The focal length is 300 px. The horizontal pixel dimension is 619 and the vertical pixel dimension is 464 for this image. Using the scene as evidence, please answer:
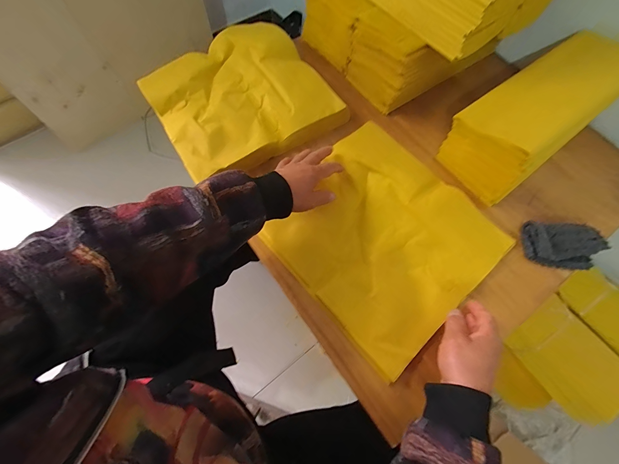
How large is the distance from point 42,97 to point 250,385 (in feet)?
3.19

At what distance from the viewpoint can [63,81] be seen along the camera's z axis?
0.80 meters

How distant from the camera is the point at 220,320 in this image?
826mm

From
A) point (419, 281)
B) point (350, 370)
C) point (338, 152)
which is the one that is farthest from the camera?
point (338, 152)

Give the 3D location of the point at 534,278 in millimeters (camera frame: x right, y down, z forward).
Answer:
(342, 71, 451)

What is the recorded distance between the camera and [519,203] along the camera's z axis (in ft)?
1.64

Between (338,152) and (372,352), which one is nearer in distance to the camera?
(372,352)

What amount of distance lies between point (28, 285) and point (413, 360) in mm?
406

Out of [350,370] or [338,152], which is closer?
[350,370]

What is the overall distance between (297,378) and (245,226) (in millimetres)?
630

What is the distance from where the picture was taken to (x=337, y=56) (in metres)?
0.58

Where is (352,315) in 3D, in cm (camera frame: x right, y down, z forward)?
(6.0, 11.6, 41.1)

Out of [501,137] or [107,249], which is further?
[501,137]

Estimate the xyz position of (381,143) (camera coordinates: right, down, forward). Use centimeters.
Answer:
(12.1, -14.9, 50.1)

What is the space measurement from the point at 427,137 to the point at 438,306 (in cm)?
31.0

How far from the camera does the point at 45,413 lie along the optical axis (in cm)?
18.1

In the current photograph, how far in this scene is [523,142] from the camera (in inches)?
15.77

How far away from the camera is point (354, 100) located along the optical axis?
1.802ft

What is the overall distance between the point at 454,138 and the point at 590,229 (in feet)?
0.81

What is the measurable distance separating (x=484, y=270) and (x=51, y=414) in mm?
498

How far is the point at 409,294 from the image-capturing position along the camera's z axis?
1.388ft

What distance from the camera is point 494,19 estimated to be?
16.91 inches

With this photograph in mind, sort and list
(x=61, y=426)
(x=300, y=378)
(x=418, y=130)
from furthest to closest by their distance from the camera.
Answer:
1. (x=300, y=378)
2. (x=418, y=130)
3. (x=61, y=426)
